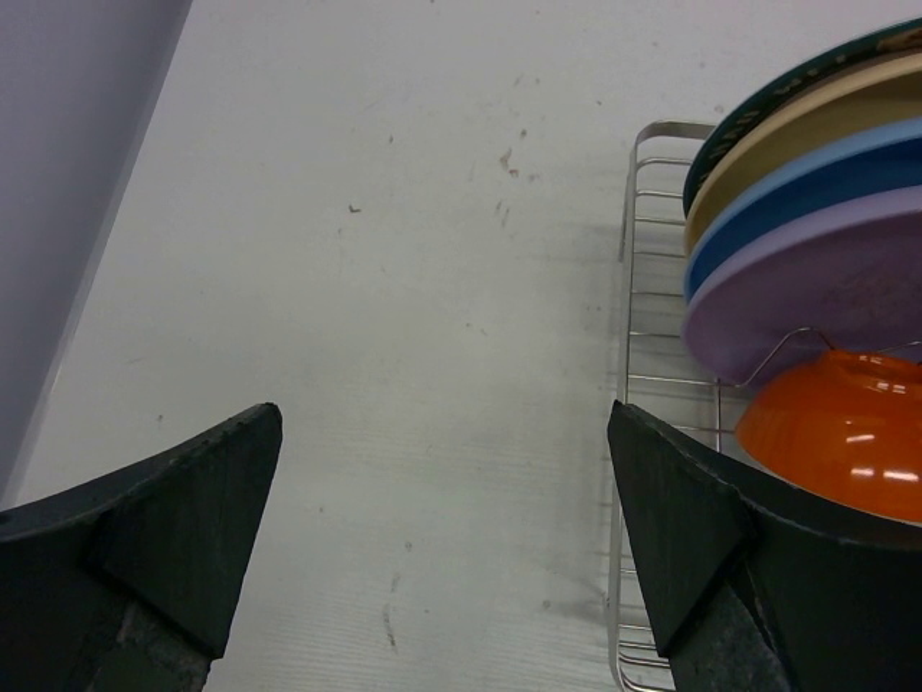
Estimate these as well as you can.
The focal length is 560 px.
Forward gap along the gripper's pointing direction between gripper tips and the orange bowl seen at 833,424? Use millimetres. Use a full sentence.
Ignoring sideways offset, the orange bowl seen at 833,424 is ahead of the fingertips along the tool axis by 73 mm.

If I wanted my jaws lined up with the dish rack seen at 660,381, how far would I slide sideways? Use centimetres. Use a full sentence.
Compared with the fingertips, the dish rack seen at 660,381 sits off to the side by 14.1 cm right.

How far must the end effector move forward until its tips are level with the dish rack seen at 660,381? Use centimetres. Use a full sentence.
Along where the gripper points, the separation between its tips and the dish rack seen at 660,381 is 16.1 cm.

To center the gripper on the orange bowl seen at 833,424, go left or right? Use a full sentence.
Measured against the claw, the orange bowl seen at 833,424 lies right.

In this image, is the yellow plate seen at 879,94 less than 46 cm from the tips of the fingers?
yes

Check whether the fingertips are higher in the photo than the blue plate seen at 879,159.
No.

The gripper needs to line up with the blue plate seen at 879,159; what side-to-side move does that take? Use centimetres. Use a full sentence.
To be in line with the blue plate seen at 879,159, the fingertips should slide 17.9 cm right.

